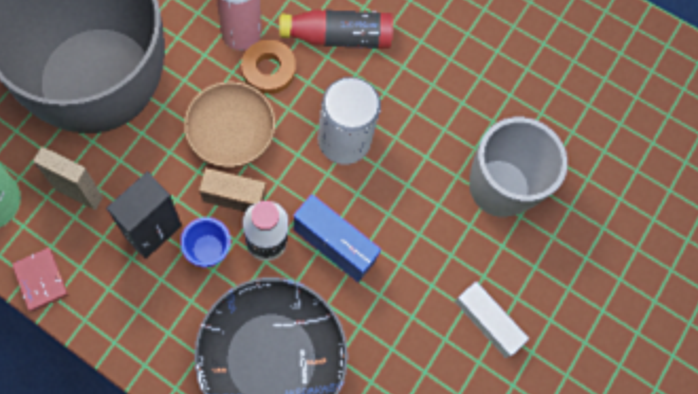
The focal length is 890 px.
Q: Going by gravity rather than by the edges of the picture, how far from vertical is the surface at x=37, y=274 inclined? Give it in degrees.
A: 90°
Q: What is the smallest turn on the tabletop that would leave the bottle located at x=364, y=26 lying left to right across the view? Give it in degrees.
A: 2°
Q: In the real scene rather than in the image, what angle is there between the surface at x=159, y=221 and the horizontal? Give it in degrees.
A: 90°
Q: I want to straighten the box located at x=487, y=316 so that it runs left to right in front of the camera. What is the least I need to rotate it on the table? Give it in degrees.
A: 48°
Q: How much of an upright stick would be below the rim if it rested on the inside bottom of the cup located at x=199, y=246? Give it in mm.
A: 38 mm
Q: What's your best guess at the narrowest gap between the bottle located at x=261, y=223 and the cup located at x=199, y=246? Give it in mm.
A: 18 mm
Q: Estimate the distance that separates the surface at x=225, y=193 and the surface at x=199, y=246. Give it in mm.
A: 74 mm
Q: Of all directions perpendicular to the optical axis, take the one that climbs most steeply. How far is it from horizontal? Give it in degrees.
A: 17°
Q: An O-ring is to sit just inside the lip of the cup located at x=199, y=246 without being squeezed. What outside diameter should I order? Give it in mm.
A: 49 mm
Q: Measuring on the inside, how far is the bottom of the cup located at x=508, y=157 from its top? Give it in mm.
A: 106 mm
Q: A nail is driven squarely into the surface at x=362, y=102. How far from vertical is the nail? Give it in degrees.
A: 0°
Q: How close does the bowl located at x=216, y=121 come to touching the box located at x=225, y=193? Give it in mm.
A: 12 mm
